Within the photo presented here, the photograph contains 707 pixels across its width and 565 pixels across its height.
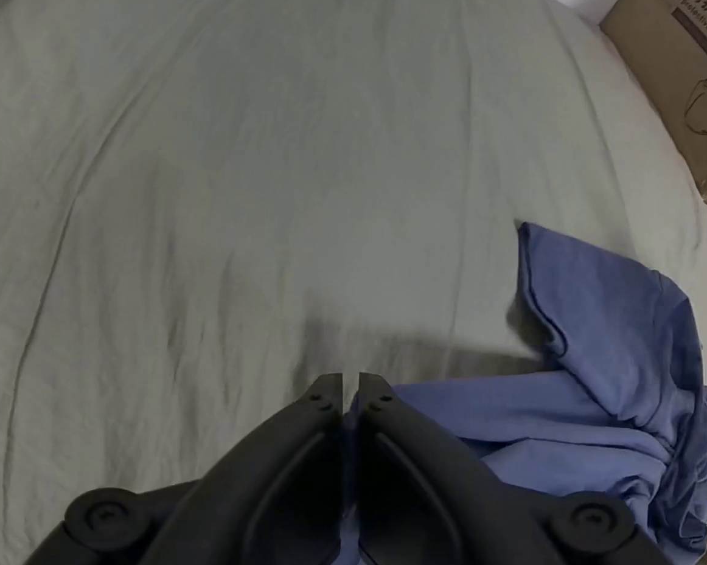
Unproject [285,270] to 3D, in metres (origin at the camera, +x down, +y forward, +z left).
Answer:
(-0.007, 0.207, 0.041)

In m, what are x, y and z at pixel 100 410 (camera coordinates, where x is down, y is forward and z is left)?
(0.079, 0.155, 0.141)

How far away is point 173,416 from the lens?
16.7 centimetres

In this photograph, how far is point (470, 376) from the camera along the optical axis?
21.5 cm

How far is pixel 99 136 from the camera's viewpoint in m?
0.198

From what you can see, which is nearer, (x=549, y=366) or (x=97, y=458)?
(x=97, y=458)

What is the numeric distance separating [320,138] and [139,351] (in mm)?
191

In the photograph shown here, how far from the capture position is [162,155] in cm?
20.7

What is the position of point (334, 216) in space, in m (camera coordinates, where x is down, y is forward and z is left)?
(-0.043, 0.225, 0.013)

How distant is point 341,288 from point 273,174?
9.1 cm

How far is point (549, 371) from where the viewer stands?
0.223 meters

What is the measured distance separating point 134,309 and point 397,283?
6.41 inches

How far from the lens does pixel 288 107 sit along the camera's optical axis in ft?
0.802

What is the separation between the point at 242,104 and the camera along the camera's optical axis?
0.236 meters

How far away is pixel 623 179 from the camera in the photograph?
1.123 ft

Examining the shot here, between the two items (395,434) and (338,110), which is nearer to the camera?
(395,434)

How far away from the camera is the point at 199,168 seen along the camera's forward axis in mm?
212

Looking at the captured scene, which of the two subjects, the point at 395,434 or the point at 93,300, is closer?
the point at 395,434

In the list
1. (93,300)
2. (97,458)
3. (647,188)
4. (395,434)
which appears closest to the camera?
(395,434)

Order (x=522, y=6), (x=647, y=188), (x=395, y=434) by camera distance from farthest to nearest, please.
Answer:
(x=522, y=6)
(x=647, y=188)
(x=395, y=434)

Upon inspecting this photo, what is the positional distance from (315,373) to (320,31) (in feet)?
1.038

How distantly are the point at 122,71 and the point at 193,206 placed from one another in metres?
0.165

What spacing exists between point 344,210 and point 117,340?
0.166 meters
